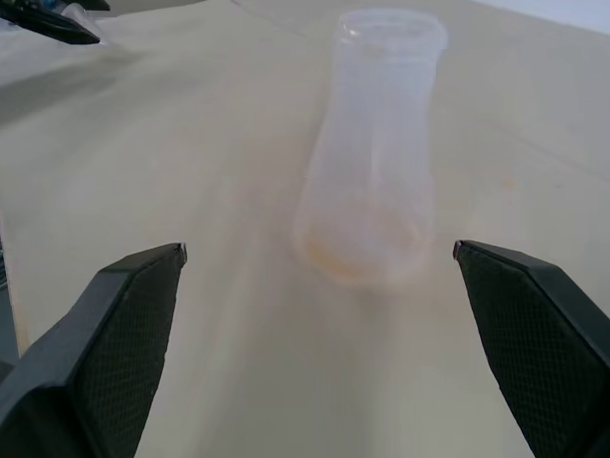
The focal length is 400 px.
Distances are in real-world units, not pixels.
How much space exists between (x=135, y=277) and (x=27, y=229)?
239 mm

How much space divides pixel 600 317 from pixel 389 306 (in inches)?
5.84

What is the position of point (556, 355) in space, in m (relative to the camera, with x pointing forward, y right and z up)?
(0.064, 0.041, -0.021)

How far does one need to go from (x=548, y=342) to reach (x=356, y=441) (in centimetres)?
11.5

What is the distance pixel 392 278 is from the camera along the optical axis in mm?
222

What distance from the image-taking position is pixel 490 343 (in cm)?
8.4

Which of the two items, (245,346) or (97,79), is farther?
(97,79)

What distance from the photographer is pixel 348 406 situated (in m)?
0.168

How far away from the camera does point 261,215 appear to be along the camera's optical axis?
0.861ft

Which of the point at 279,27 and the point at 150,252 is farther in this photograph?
the point at 279,27

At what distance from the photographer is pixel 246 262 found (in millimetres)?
234

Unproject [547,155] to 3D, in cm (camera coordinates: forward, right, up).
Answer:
(31.9, 19.9, 6.0)

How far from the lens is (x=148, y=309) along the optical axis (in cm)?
7.7

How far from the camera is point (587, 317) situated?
0.063 m

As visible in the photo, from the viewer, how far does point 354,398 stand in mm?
171

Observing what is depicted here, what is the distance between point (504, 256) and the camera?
82mm

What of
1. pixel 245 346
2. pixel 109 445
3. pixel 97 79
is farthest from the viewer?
pixel 97 79

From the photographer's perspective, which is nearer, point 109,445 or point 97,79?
point 109,445

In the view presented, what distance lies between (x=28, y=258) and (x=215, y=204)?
0.118 m

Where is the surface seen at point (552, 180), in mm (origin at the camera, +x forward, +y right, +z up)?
(294, 187, 36)

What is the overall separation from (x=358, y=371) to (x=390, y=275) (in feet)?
0.205

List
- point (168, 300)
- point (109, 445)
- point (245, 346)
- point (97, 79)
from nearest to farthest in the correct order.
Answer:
point (109, 445) → point (168, 300) → point (245, 346) → point (97, 79)
